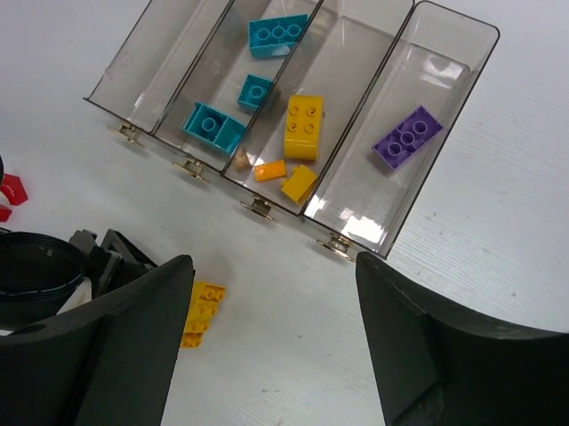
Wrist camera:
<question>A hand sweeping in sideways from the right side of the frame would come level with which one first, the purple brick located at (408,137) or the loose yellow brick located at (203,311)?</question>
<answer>the purple brick</answer>
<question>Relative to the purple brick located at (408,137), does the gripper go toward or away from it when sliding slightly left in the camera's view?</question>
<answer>away from</answer>
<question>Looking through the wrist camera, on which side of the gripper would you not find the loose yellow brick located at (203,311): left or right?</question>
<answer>right</answer>
